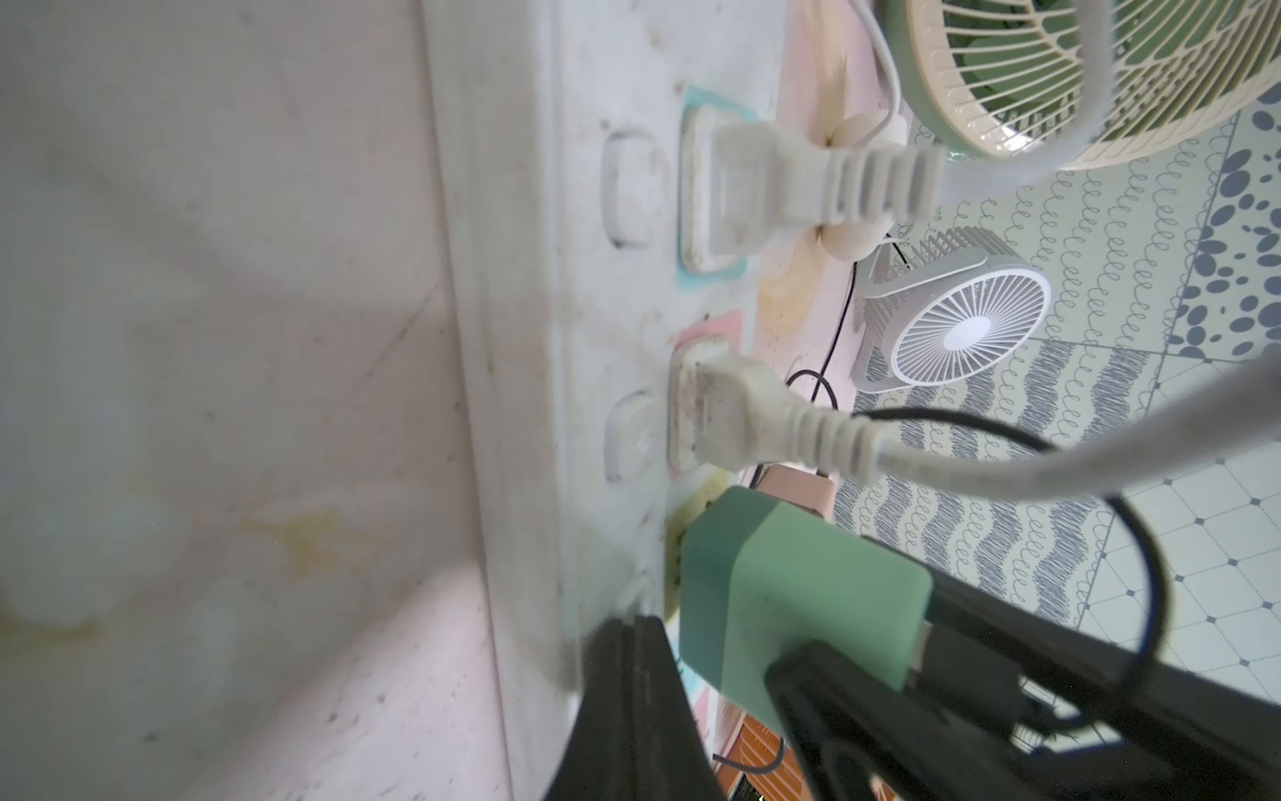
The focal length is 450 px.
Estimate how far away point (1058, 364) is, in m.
0.492
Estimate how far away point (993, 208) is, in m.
0.516
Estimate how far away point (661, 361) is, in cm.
8.3
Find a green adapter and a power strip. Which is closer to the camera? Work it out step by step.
Green adapter: pixel (784, 582), depth ≈ 9.1 cm
Power strip: pixel (567, 87), depth ≈ 5.4 cm
Compare the depths: 5.4 < 9.1
Answer: power strip
